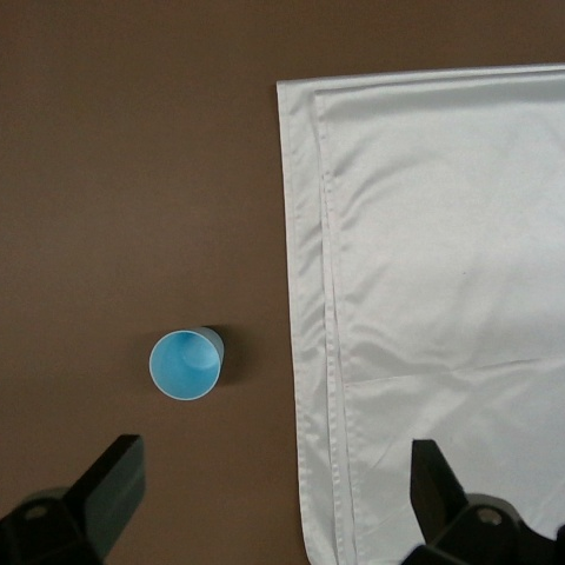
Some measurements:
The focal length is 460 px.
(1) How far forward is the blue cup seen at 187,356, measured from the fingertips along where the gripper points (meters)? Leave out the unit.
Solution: 0.403
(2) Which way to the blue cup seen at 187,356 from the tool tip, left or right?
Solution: left
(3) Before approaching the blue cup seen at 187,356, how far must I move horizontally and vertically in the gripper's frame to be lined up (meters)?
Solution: 0.140 left / 0.059 down
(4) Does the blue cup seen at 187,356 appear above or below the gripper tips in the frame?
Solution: above
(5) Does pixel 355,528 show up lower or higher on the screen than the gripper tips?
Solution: lower
